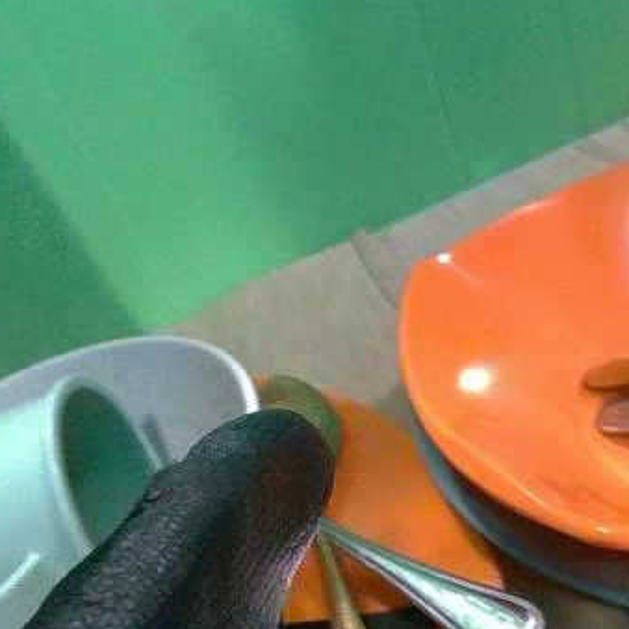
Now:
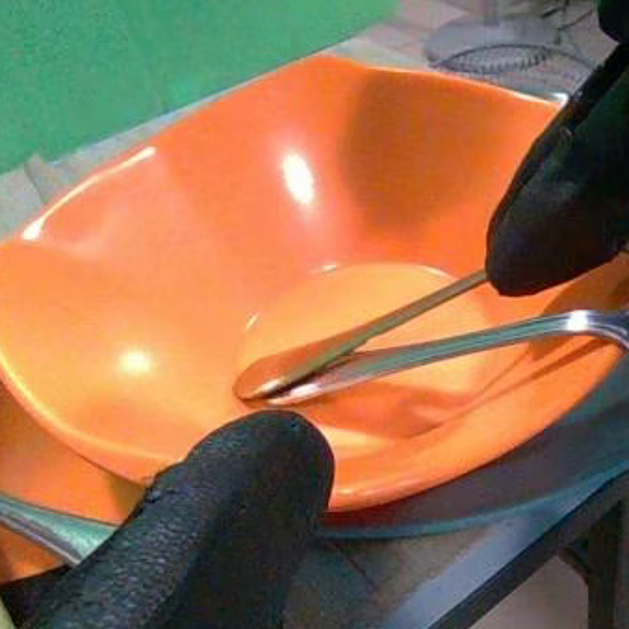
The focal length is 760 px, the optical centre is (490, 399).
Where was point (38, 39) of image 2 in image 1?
[374, 132]
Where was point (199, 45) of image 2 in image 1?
[500, 128]
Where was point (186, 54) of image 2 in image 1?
[489, 136]
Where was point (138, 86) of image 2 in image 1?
[446, 166]
